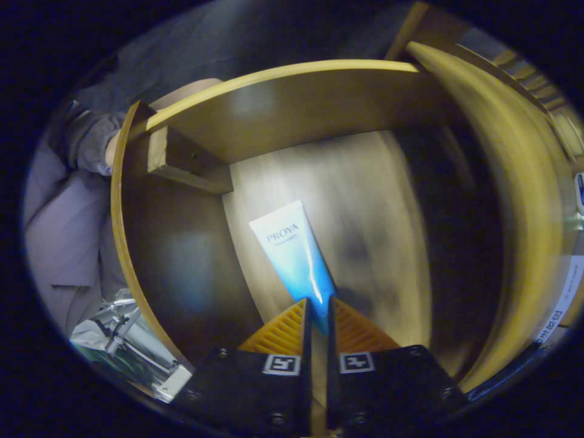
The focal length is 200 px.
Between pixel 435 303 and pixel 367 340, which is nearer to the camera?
pixel 367 340

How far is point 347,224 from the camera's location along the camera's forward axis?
17.7 cm

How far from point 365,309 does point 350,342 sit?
0.099 metres

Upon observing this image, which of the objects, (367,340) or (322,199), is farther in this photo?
(322,199)

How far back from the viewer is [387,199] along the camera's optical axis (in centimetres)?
17.0

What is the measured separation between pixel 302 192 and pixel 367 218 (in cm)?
6.7

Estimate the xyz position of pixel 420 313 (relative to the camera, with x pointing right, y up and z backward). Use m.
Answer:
(0.128, -0.112, -0.150)

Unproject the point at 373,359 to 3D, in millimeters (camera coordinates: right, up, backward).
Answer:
(30, -65, -56)

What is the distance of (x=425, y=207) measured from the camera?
0.526 feet

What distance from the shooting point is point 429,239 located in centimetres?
15.7

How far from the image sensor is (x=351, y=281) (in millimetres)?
172

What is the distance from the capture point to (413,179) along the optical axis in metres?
0.164

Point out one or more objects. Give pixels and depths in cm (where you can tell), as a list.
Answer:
- drawer (316, 121)
- tube (294, 252): 16.4 cm

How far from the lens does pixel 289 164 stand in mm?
190

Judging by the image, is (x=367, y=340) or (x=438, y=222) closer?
(x=367, y=340)

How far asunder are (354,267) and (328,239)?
0.126ft

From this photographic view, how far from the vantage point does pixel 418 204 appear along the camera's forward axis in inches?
6.40

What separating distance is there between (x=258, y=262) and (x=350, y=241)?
9.0 centimetres
